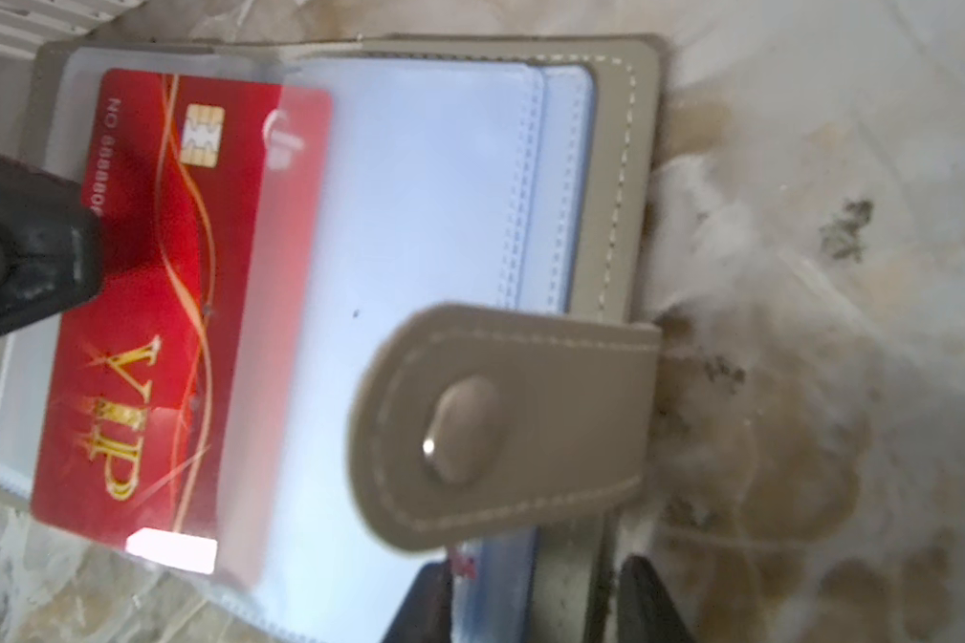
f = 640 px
1. Given that the grey card holder near <614, 177> won't move, must the red VIP credit card near <186, 308> go left or right to reach it?
A. left B. right
B
2. From the red VIP credit card near <186, 308>, which vertical direction in the image leads to the grey card holder near <614, 177>? Choose up or down.
A. up B. down
A
